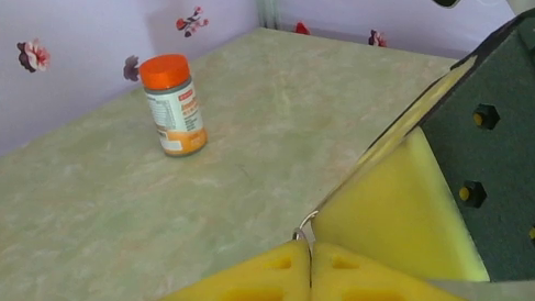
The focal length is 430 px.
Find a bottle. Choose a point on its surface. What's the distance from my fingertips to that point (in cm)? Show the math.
Where the fingertips would meet: pixel (311, 237), depth ≈ 9.5 cm
Bottle: pixel (166, 76), depth ≈ 45.3 cm
Forward = object depth − fingertip depth = 45.3 − 9.5 = 35.8 cm
Right of the fingertips ≈ -14.8 cm
Down from the fingertips ≈ -5.8 cm
Distance = √(forward² + right² + down²) = √(35.8² + (-14.8)² + (-5.8)²) = 39.2 cm
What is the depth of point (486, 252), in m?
0.092
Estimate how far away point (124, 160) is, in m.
0.506
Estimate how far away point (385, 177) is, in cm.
9.9
